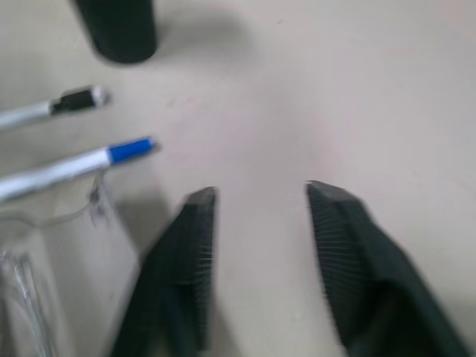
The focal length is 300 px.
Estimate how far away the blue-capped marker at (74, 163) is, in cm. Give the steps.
Physical span ≈ 1.4 cm
Opposite edges: (73, 157), (78, 175)
Apparent span = √((78 − 73)² + (175 − 157)²) = 19 px
Depth = focal length × physical span / apparent span = 300 × 1.4 / 19 = 22.1 cm
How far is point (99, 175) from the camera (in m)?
0.21
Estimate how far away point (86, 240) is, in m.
0.19
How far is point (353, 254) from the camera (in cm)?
6.6
